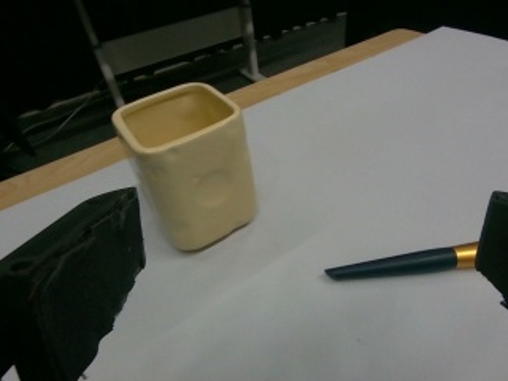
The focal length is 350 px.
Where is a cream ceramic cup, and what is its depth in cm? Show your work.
Position in the image: (180, 127)
Edge pixels: (164, 91), (231, 230)
Apparent size = √((231 − 164)² + (230 − 91)²) = 154 px
Real size ≈ 12.9 cm
Depth = focal length × real size ÷ apparent size = 350 × 12.9 ÷ 154 = 29.3 cm
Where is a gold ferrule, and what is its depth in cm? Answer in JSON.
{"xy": [465, 250], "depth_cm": 26.2}
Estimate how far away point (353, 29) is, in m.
1.533
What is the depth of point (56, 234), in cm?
6.6
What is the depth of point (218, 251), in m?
0.300
